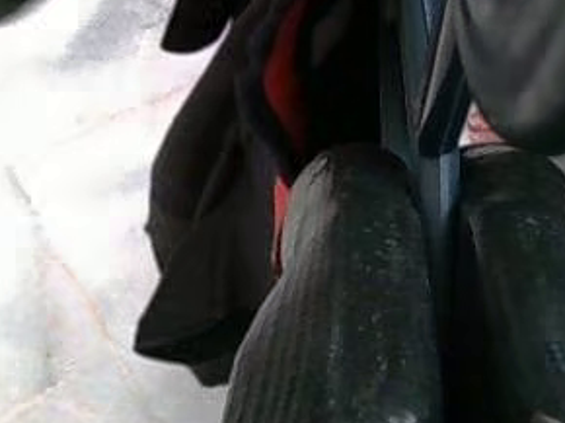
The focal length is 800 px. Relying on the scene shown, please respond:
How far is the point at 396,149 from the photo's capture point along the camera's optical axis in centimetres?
8.4

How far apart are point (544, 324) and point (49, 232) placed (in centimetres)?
85.8

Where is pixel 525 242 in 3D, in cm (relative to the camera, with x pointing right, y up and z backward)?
(2.1, -0.3, -6.7)

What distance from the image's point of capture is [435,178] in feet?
0.261

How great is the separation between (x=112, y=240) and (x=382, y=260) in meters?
0.843

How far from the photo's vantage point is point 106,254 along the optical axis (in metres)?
0.880

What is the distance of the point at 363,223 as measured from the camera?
0.069 metres

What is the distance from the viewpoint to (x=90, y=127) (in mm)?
925

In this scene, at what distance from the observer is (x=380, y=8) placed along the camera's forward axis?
0.107 m

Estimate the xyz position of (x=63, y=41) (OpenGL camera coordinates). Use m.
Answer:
(-0.261, 0.204, -0.955)

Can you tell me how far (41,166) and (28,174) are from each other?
1.6 cm

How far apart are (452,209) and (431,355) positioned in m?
0.020

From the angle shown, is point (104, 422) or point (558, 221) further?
point (104, 422)

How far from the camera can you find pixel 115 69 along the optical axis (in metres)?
0.956

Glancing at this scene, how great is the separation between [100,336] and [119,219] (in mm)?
127

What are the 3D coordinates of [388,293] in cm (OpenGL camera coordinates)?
(0.9, -0.6, -6.3)

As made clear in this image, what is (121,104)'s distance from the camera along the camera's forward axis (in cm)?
94.1

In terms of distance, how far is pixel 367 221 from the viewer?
0.227 feet
